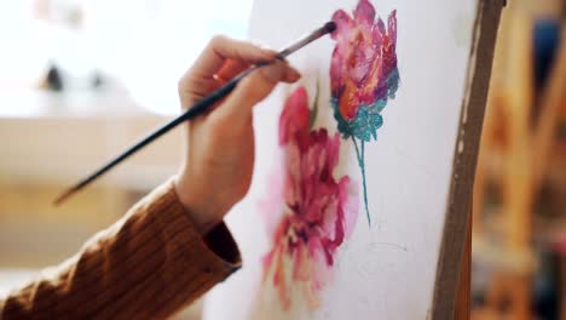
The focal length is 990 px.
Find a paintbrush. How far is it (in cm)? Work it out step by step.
Pixel: (196, 109)
Endpoints: (56, 199), (331, 22)
Apparent size = √((331 − 56)² + (199 − 22)²) = 327 px
Actual size ≈ 19.5 cm
Depth = focal length × actual size / apparent size = 990 × 19.5 / 327 = 59.0 cm
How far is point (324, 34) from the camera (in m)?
0.586
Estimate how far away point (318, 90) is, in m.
0.599
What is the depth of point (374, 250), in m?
0.531
